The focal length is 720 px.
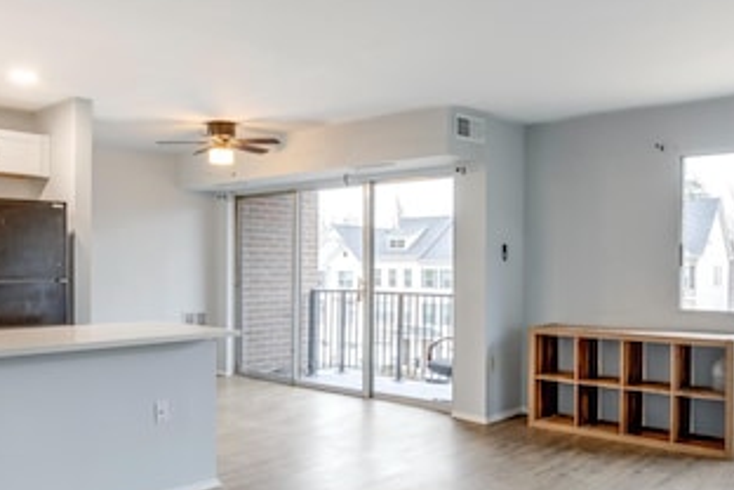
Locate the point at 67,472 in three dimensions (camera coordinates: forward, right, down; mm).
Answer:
(3394, -1464, 1105)

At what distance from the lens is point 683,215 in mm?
5470

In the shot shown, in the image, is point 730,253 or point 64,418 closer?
point 64,418

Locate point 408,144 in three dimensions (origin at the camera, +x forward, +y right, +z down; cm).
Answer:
(565, 31, -78)

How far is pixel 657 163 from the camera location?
5.57 metres

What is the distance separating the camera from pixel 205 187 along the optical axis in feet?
24.8

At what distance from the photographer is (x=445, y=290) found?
6.46 meters

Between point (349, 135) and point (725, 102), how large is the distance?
110 inches

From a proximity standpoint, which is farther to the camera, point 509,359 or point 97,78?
point 509,359

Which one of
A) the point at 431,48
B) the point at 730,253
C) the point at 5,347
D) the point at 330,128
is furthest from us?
the point at 330,128

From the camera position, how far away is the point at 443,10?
3405 millimetres

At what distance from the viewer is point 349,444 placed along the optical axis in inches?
199

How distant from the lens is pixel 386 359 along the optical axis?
6.97 metres

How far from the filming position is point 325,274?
7388 mm

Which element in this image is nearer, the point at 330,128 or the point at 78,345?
the point at 78,345

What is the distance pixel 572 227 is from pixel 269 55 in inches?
121

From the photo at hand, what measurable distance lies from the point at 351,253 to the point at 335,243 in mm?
286

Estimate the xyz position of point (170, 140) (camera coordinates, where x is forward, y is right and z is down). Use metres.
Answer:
(6.62, -1.84, -0.97)

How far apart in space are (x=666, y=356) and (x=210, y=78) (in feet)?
12.6

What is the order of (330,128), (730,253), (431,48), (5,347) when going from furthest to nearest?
(330,128), (730,253), (431,48), (5,347)

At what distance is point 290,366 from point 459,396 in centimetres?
223

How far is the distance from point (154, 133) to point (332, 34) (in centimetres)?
320

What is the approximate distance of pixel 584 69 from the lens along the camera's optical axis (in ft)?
14.6
